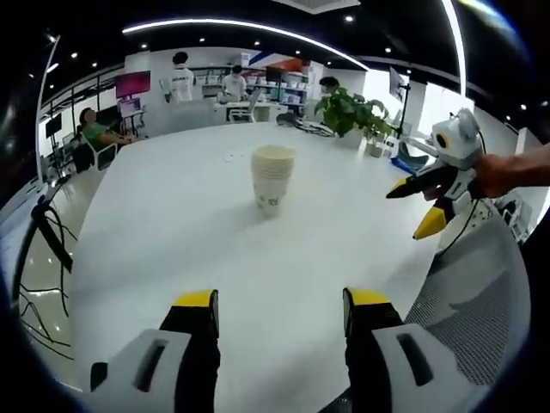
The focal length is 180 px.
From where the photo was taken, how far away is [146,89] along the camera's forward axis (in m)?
1.728

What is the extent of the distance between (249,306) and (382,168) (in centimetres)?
69.5

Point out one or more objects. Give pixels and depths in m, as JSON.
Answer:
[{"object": "table", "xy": [173, 240], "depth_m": 0.260}]

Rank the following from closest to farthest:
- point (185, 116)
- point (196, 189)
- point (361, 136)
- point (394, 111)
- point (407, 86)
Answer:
point (196, 189) < point (361, 136) < point (185, 116) < point (407, 86) < point (394, 111)

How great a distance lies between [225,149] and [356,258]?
1.864 ft

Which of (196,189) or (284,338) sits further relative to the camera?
(196,189)

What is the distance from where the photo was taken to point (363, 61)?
4.023m

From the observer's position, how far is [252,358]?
5.50 inches

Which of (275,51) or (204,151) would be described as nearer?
(204,151)

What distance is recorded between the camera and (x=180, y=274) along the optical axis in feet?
0.698

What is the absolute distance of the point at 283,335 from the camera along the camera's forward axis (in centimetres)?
16.6

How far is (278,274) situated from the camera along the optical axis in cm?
23.6

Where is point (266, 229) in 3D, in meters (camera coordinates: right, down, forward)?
(-0.022, 0.041, 0.309)

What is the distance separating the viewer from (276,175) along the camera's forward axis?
0.277 meters

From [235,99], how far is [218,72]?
189.4 cm

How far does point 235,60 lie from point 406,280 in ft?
19.874

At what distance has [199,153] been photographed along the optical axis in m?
0.581

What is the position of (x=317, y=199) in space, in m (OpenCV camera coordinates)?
(0.084, -0.014, 0.402)
